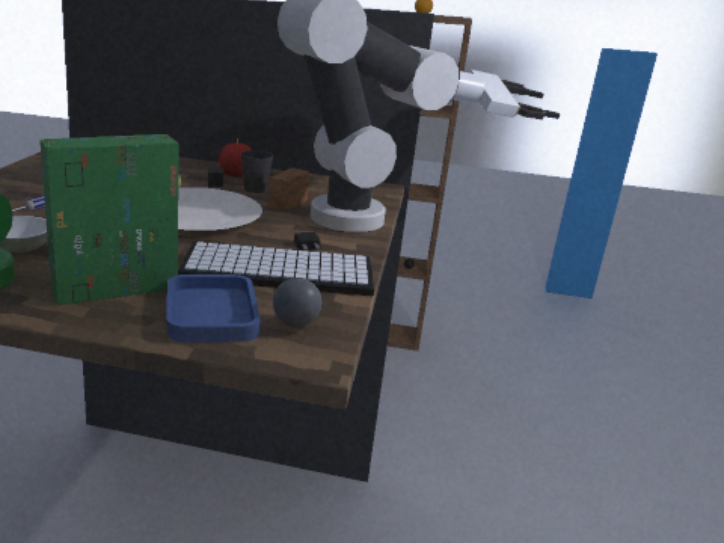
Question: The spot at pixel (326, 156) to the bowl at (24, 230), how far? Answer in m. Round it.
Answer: 0.6 m

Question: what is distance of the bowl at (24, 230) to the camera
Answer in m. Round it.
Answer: 1.1 m

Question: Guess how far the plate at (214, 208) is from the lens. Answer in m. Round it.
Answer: 1.4 m

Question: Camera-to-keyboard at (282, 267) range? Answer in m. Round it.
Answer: 1.1 m

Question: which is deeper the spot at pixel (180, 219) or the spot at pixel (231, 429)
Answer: the spot at pixel (231, 429)

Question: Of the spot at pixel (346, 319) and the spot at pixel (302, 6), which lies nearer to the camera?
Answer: the spot at pixel (346, 319)

